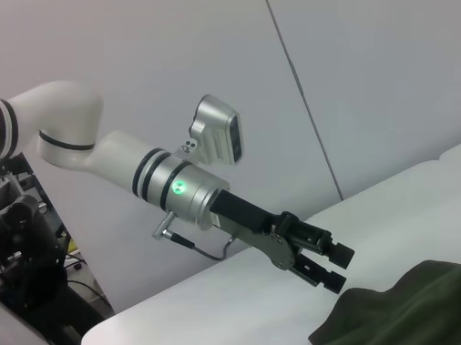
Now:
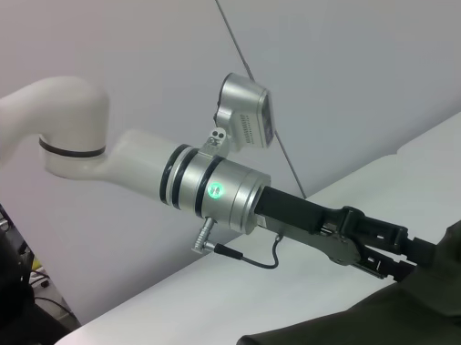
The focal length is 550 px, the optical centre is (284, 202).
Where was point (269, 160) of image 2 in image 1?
[307, 160]
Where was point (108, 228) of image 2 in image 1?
[146, 219]
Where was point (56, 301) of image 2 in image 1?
[88, 284]
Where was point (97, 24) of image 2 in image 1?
[146, 18]
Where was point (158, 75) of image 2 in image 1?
[202, 70]
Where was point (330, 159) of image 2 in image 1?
[369, 162]
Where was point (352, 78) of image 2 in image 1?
[396, 81]
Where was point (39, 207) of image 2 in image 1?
[81, 195]
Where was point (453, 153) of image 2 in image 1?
out of view
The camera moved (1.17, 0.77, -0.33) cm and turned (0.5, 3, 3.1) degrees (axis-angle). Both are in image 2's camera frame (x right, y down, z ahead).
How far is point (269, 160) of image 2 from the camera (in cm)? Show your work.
Same point in image 1: (307, 160)
Lens distortion: small
With the camera's turn undone = (307, 160) rotated by (-0.5, -3, -3.1) degrees = (276, 164)
Shift in x = 276 - 269 = 7 px, too small to triangulate
Estimated depth ≈ 89.3 cm
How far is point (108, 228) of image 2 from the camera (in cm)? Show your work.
Same point in image 1: (146, 219)
Lens distortion: small
With the camera's turn undone = (146, 219) rotated by (-0.5, -3, -3.1) degrees = (116, 232)
Shift in x = 116 - 108 = 8 px, too small to triangulate
Estimated depth ≈ 83.8 cm
